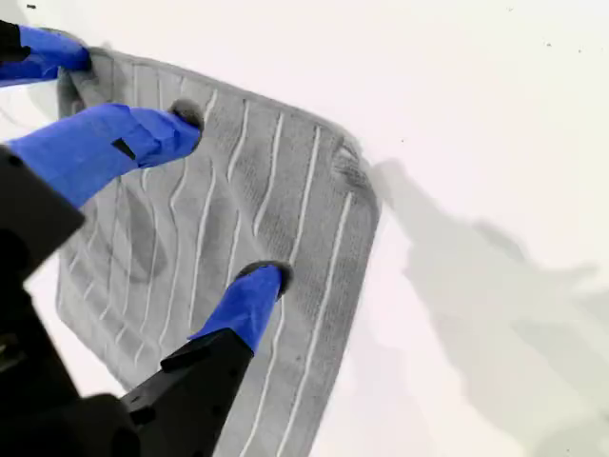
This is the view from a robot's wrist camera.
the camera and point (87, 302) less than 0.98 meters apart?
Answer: Yes
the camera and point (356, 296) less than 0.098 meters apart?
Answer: No
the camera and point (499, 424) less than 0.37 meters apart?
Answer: Yes
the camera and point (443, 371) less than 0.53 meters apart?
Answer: Yes
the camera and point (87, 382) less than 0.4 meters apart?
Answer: No
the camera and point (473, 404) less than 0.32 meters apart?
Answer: Yes
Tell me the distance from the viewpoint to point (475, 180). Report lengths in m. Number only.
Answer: 0.185
